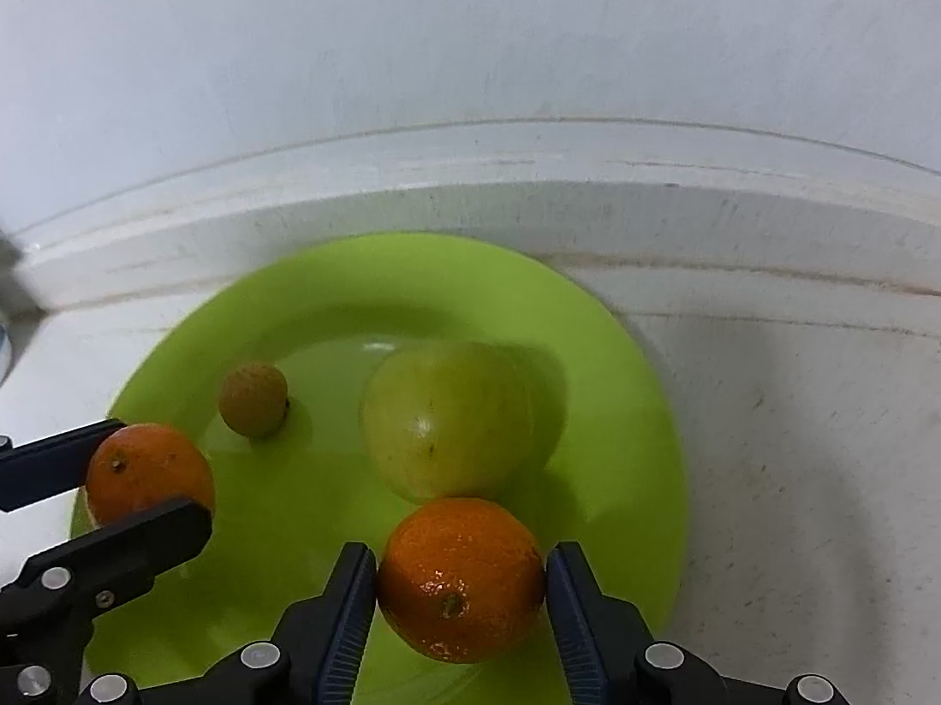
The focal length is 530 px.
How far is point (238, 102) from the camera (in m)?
0.17
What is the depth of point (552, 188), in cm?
18.8
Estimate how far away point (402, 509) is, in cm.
16.5
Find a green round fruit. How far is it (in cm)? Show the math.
Position in the image: (445, 410)
Edges: (362, 426), (533, 413)
Apparent size = √((533 − 362)² + (426 − 413)²) = 171 px
True size ≈ 4.7 cm
Distance from the camera = focal length × true size / apparent size = 530 × 4.7 / 171 = 14.6 cm
